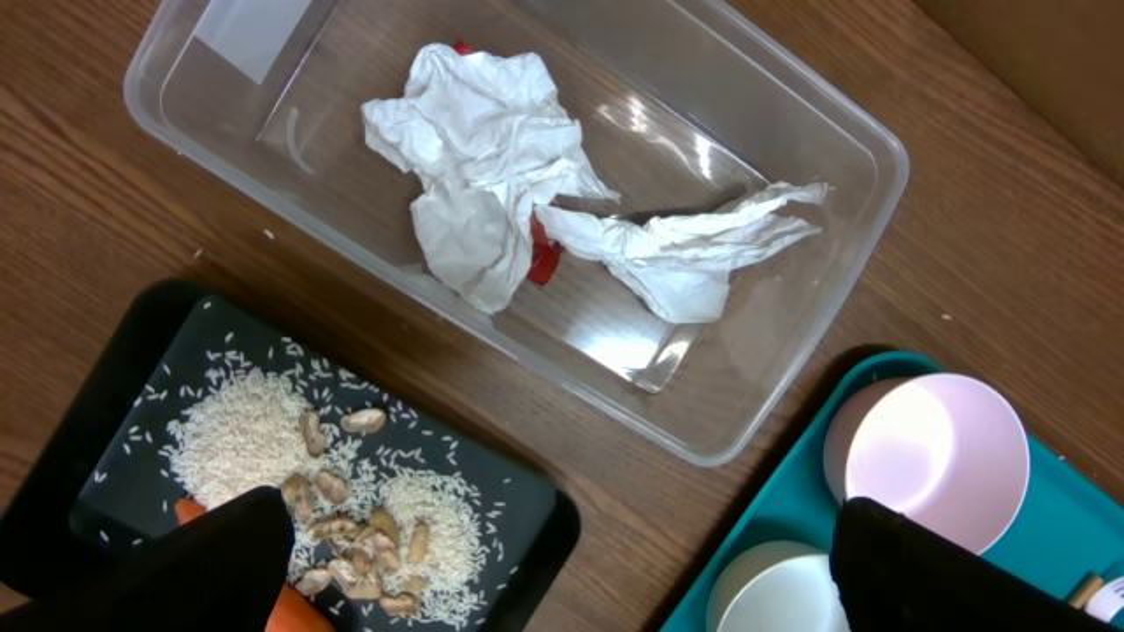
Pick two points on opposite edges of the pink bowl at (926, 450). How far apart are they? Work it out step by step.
Real size ≈ 11.8 cm
Edge pixels: (838, 413), (1027, 485)
Apparent size = √((1027 − 838)² + (485 − 413)²) = 202 px
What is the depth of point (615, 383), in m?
0.364
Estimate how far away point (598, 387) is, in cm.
35.9
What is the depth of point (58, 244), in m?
0.322
